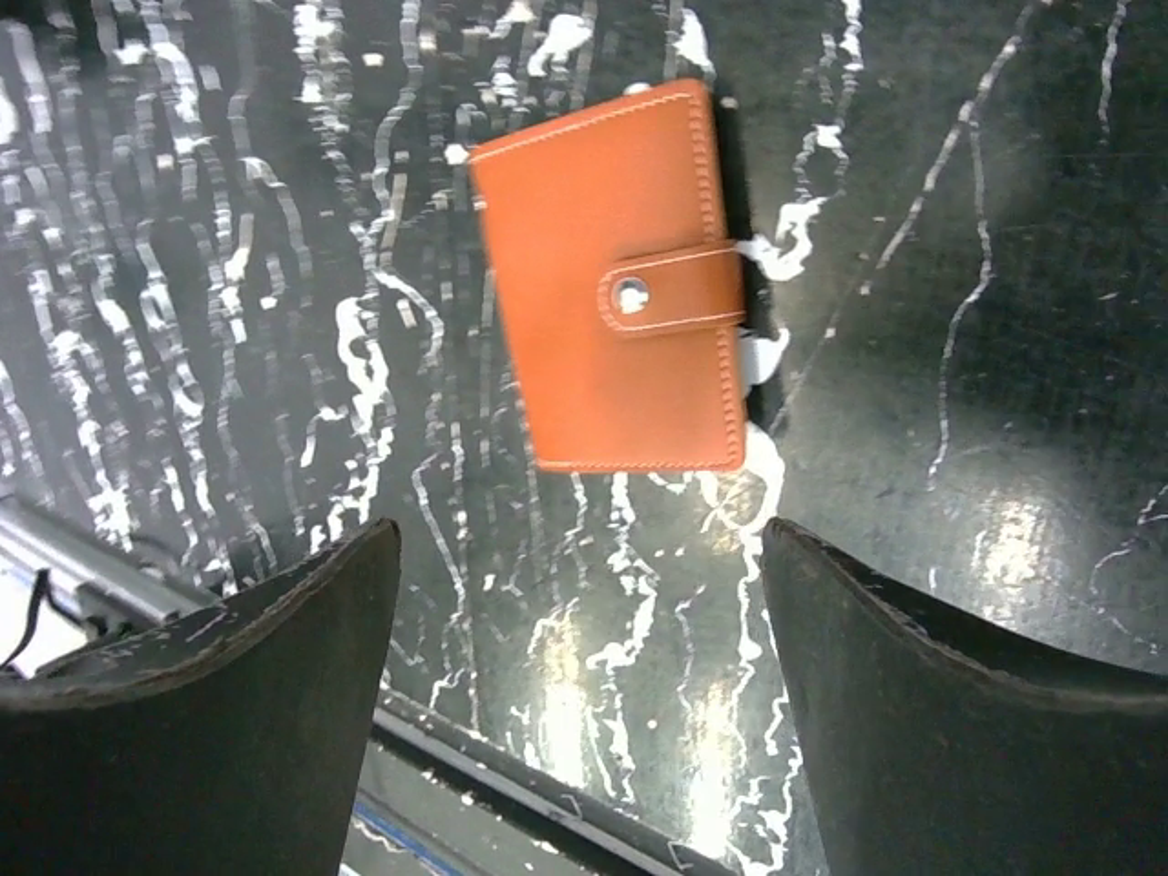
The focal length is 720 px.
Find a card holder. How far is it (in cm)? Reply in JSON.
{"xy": [614, 260], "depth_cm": 20.3}
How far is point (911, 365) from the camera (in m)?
0.182
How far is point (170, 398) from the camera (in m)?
0.406
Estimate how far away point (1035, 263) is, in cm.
16.1
